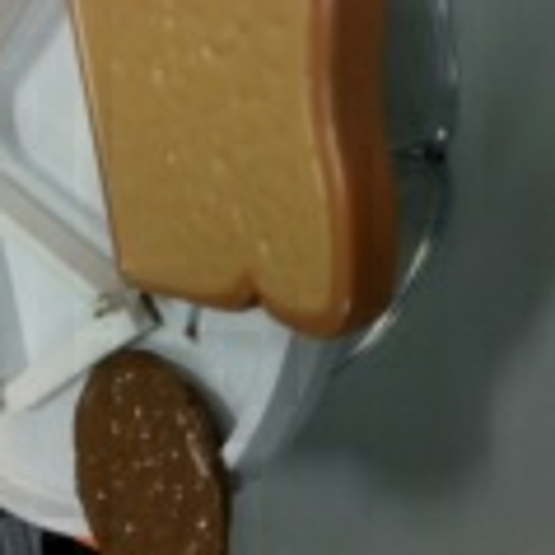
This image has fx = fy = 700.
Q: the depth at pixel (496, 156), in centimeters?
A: 21.0 cm
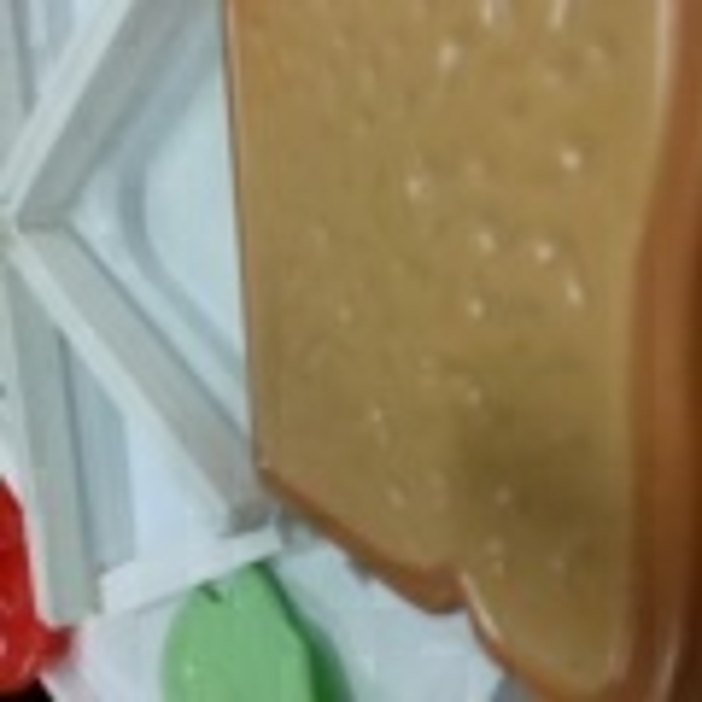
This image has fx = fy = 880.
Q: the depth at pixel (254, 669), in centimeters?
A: 16.4 cm
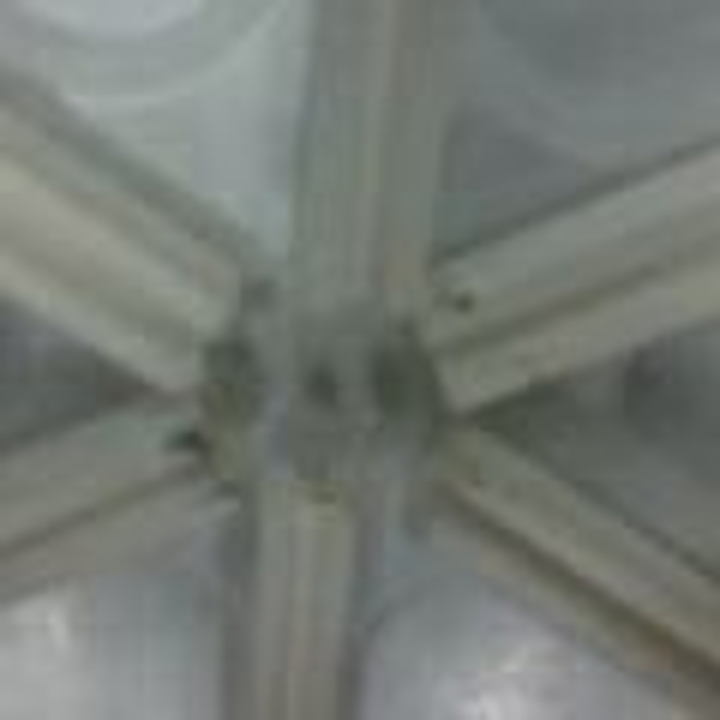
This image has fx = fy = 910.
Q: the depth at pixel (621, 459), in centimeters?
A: 8.7 cm
